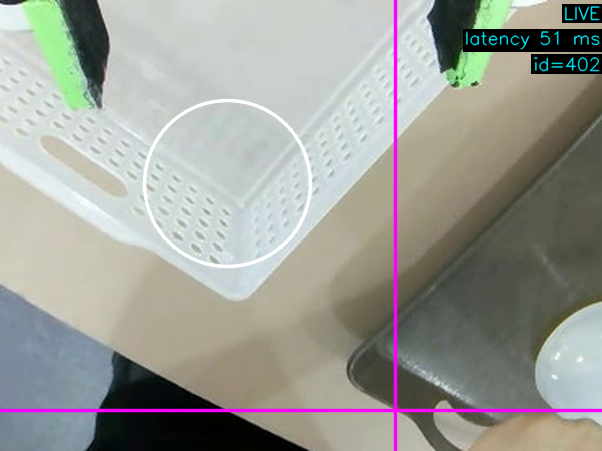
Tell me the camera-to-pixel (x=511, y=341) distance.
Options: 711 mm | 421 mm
421 mm
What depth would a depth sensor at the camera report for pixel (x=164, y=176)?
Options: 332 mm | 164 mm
332 mm
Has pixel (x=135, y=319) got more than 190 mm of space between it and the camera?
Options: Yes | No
Yes
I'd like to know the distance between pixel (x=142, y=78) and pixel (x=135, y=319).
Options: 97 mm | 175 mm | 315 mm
175 mm
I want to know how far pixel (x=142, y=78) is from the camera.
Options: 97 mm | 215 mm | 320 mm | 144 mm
320 mm
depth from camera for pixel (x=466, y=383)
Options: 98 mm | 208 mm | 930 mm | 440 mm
440 mm
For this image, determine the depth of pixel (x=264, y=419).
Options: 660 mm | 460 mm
460 mm
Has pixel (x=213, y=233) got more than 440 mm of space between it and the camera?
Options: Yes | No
No
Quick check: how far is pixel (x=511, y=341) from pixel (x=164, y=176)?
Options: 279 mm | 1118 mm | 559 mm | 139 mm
279 mm
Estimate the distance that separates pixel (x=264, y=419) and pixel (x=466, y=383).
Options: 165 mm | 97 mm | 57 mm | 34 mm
165 mm
